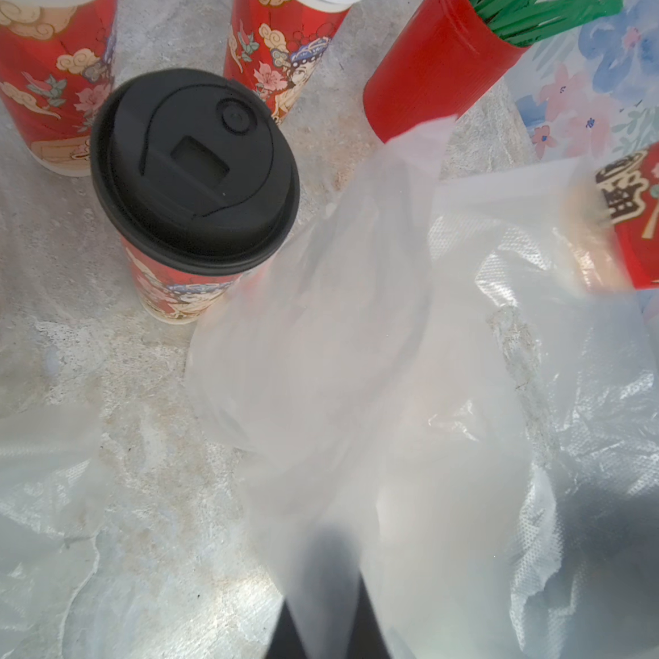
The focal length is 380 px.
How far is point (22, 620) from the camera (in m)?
0.237
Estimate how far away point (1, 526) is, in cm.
24.0
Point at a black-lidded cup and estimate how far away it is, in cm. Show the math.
Location: (195, 172)
Endpoints: (111, 221), (288, 146)
Apparent span = sqrt((288 - 111)^2 + (221 - 146)^2) = 192 px
True span: about 8.0 cm
Depth = focal length * true span / apparent span = 380 * 8.0 / 192 = 15.8 cm
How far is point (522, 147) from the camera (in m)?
0.568
